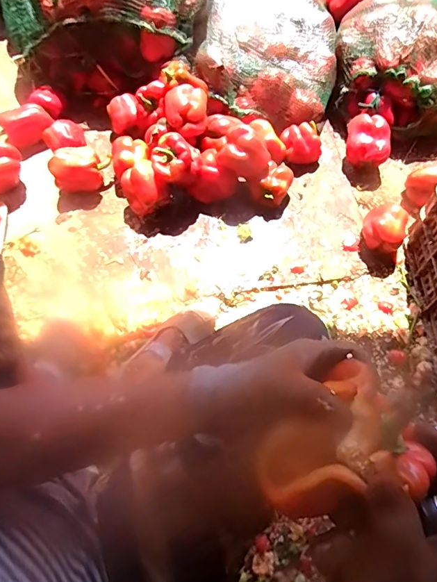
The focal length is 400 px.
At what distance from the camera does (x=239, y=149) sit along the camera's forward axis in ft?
2.707

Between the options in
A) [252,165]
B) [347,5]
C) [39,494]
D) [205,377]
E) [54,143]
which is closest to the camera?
[205,377]

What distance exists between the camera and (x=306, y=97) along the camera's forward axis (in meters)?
0.966

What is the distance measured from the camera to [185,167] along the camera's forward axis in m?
0.856

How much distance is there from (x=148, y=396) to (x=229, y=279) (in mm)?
532

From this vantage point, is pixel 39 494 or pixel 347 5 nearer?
pixel 39 494

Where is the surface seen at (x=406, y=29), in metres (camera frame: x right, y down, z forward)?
(0.457, -0.640, 0.900)

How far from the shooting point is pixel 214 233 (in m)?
0.907

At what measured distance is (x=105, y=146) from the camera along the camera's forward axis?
1.059 meters

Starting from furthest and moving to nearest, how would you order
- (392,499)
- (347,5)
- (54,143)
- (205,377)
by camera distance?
(347,5)
(54,143)
(205,377)
(392,499)

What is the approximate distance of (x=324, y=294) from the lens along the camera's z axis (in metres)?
0.848

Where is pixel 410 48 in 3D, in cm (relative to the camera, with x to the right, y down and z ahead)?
(46.6, -58.8, 89.5)

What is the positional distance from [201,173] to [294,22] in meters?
0.509

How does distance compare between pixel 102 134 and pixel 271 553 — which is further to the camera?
pixel 102 134

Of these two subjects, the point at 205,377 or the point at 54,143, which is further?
the point at 54,143

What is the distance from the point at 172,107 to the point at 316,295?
0.510m

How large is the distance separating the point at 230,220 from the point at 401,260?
402 mm

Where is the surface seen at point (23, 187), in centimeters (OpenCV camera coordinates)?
(-46.3, -25.5, 101.0)

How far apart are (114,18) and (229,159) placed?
0.457 meters

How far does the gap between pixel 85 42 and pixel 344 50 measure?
649 millimetres

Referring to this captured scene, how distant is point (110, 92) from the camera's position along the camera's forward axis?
1076 mm

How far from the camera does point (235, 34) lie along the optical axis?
0.980 metres

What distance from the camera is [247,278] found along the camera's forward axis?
862mm
